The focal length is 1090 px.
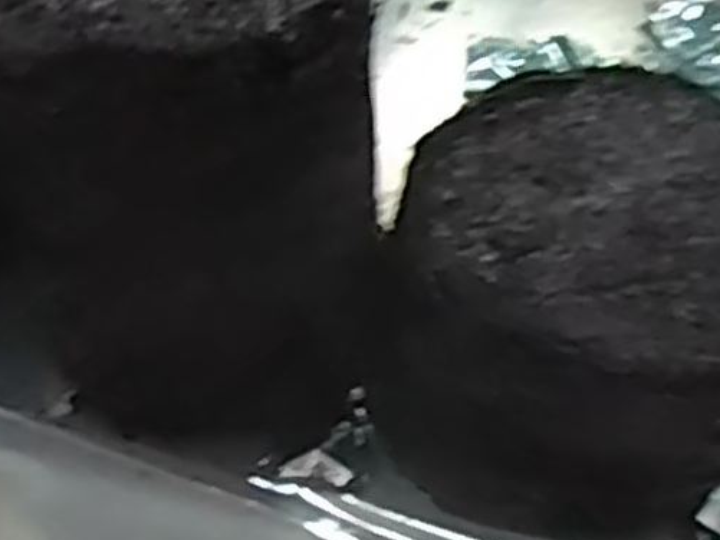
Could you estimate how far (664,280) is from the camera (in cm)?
50.8

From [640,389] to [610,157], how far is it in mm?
146

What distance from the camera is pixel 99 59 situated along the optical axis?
1.325 feet

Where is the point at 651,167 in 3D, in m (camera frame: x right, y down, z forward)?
(0.150, -0.052, 0.559)

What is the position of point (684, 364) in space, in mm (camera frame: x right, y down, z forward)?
(141, 41, 470)

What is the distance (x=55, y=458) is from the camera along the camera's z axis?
55.5cm

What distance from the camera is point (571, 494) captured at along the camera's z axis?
20.60 inches

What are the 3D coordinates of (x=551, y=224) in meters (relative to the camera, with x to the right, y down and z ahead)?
(0.094, -0.022, 0.532)

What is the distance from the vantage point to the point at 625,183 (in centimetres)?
55.2

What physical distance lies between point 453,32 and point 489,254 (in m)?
0.41

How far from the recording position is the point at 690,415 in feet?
1.59

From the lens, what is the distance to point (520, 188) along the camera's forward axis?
0.55 meters

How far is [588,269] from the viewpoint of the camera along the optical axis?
0.51 m

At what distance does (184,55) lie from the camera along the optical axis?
41.5 centimetres
